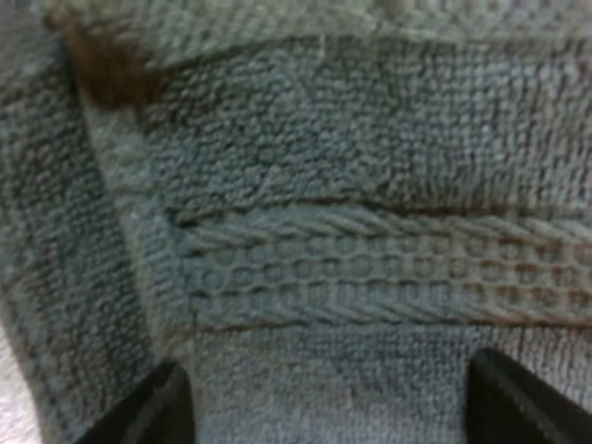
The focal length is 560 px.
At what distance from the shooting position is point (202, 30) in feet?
0.365

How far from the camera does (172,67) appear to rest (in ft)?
0.370

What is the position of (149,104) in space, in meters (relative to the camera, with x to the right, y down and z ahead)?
(-0.032, -0.026, 0.116)

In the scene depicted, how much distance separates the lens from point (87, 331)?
4.90 inches

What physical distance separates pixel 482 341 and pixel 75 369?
9.1 centimetres

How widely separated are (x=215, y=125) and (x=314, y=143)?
21mm

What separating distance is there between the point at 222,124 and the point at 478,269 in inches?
2.52

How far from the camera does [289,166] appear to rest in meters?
0.120

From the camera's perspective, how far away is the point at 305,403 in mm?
137

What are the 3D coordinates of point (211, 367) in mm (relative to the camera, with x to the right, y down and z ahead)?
(-22, 32, 133)

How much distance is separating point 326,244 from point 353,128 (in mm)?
26

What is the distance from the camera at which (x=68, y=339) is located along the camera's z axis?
0.123 meters

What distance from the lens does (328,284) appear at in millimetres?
128

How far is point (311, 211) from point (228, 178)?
0.019 metres

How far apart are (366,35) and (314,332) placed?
2.58 inches

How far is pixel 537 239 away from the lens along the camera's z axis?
12.3 centimetres

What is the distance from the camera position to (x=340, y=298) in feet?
0.421

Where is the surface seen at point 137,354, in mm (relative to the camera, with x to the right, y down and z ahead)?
(-39, 28, 130)
